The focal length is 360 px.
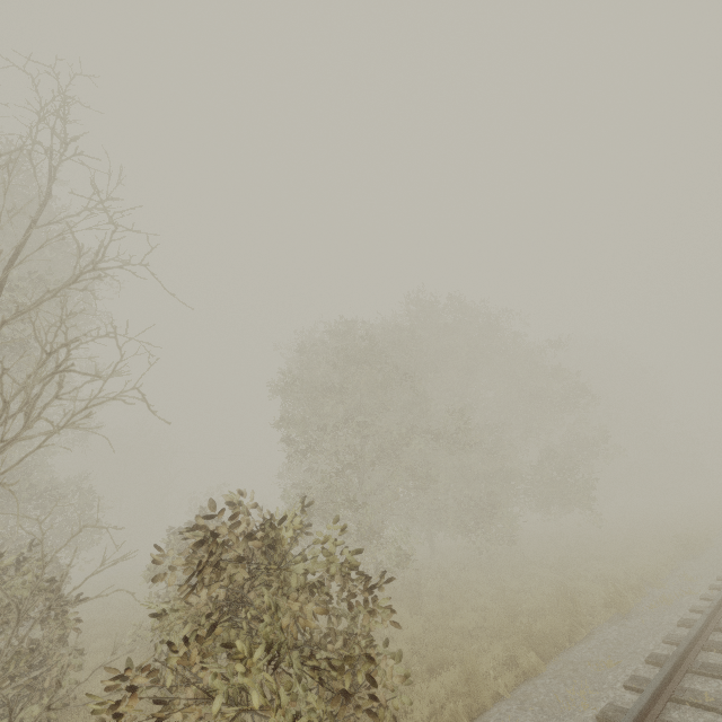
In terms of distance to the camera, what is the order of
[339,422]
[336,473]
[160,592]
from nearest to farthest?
[336,473]
[339,422]
[160,592]

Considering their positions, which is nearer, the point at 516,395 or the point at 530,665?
the point at 530,665

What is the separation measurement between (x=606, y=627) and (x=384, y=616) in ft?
21.0

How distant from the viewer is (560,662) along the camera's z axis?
6.41 m

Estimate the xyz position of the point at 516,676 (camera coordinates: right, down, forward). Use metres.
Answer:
(2.81, 5.71, 6.54)

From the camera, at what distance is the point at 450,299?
1970cm

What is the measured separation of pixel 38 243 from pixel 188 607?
17.4m

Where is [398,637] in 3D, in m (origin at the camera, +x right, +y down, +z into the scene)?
(0.88, 6.47, 8.44)

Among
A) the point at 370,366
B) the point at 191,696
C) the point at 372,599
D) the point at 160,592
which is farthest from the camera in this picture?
the point at 160,592

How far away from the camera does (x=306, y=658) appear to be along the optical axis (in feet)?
12.9

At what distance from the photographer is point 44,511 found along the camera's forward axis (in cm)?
1396

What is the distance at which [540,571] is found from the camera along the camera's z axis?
12.9 m

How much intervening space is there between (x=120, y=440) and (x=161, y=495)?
36.0ft

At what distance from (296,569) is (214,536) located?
114cm

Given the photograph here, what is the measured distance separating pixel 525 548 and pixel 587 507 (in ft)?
11.9

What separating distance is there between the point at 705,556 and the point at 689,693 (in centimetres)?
1132

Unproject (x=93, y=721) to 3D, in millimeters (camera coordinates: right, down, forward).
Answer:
(-2702, 3635, 3641)

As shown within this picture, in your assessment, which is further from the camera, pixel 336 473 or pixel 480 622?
pixel 336 473

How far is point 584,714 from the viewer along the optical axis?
15.4 ft

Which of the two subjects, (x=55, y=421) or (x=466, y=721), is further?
(x=55, y=421)

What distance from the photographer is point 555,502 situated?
2050cm
